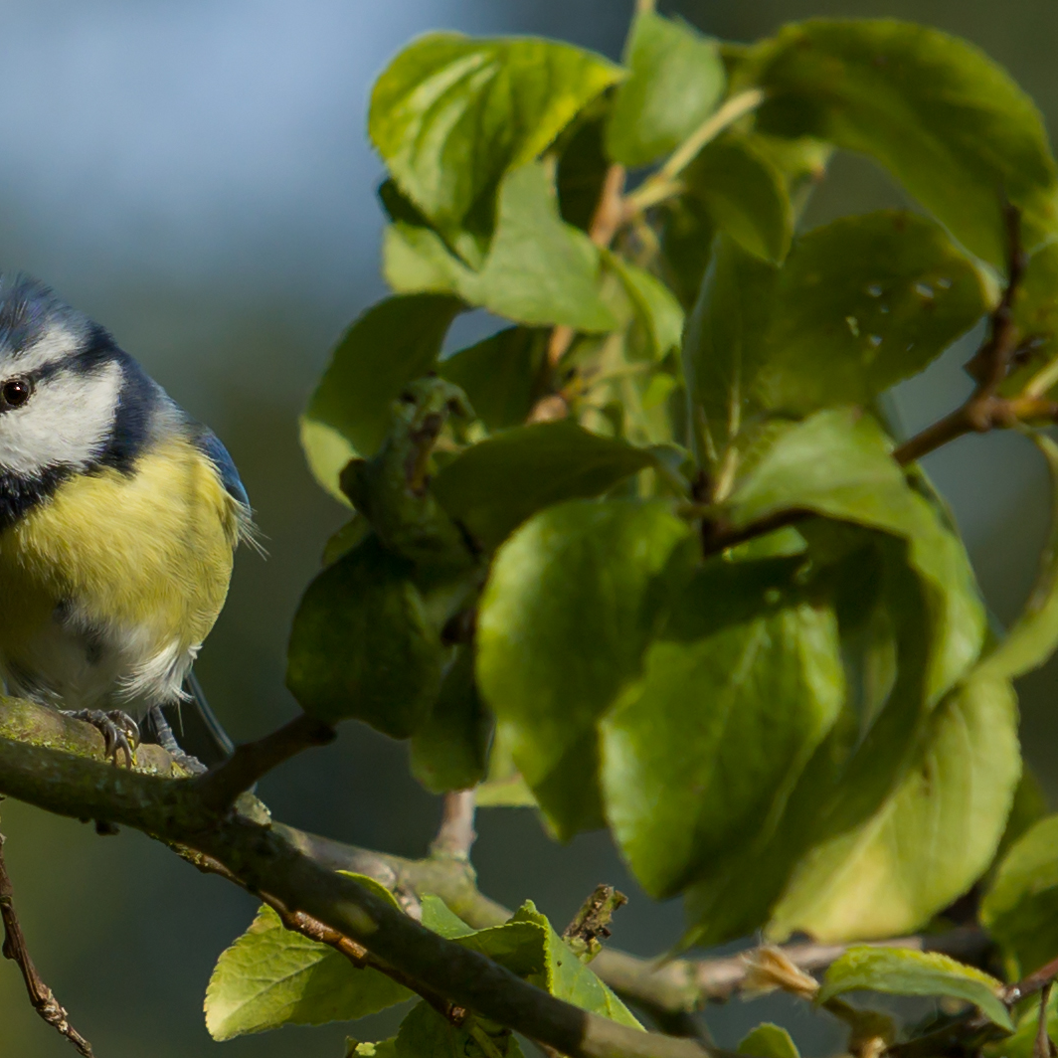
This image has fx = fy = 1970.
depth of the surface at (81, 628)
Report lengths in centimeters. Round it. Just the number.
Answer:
43
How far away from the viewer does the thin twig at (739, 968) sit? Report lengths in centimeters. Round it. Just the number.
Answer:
33
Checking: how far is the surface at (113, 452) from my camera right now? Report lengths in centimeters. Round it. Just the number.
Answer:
44
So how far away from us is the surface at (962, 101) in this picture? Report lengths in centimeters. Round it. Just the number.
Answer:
24
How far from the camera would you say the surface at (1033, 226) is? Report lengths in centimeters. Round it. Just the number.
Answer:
24
